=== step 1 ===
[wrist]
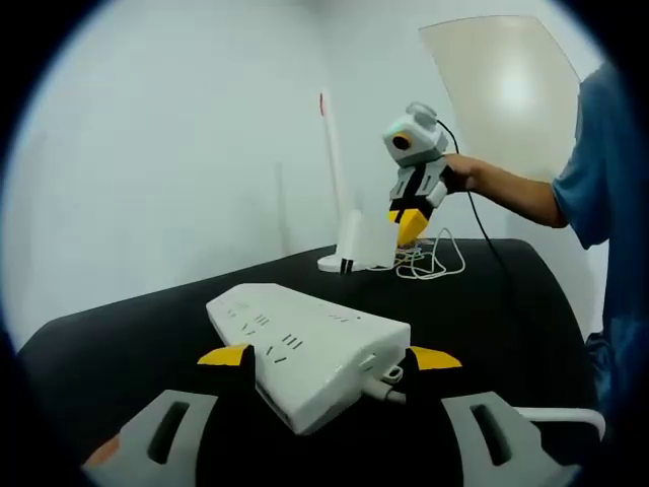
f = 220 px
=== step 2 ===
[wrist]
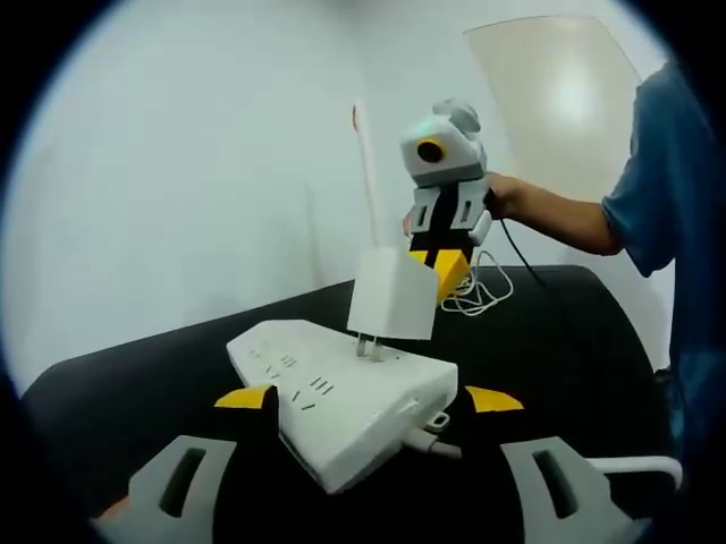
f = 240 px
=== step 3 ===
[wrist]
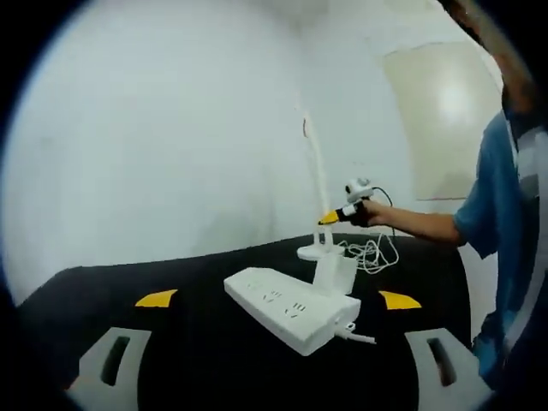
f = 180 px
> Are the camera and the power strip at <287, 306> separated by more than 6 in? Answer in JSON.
{"estimate": true}
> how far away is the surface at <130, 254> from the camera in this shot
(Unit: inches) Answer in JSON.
{"estimate_in": 16.4}
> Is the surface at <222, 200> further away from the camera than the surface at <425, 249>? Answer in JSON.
{"estimate": true}
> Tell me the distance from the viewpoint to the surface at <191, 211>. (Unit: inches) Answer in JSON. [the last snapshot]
{"estimate_in": 22.1}
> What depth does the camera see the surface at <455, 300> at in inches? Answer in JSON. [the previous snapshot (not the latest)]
{"estimate_in": 14.0}
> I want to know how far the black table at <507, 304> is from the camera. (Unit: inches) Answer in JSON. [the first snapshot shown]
{"estimate_in": 6.4}
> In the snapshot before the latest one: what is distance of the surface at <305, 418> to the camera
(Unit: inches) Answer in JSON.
{"estimate_in": 3.9}
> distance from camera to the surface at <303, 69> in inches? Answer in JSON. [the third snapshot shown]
{"estimate_in": 37.5}
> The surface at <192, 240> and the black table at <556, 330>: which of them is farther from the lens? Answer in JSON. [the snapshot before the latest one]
{"estimate": "surface at <192, 240>"}
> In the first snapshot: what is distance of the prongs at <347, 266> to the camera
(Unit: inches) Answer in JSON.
{"estimate_in": 8.6}
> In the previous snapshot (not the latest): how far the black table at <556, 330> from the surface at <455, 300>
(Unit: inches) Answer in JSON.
{"estimate_in": 7.1}
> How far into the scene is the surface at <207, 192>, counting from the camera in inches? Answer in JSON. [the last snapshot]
{"estimate_in": 23.6}
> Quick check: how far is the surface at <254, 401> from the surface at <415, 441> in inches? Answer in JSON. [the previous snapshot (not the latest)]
{"estimate_in": 3.1}
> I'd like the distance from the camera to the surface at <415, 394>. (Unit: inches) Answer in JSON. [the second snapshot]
{"estimate_in": 4.1}
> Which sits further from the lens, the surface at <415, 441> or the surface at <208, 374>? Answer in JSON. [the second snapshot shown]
{"estimate": "surface at <208, 374>"}
